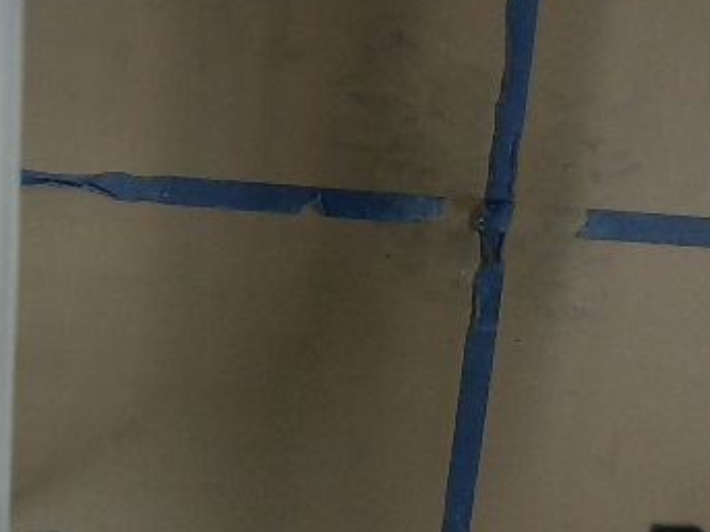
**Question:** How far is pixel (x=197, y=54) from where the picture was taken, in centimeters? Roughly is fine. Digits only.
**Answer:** 30

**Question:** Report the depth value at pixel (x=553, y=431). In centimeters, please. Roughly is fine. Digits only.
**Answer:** 34

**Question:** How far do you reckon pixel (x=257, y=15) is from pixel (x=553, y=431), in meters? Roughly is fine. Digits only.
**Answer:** 0.18

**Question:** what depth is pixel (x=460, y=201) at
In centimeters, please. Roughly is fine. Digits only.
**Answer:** 32

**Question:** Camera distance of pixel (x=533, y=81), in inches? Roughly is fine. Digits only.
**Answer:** 12

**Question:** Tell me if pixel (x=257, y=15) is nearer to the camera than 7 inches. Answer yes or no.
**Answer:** No

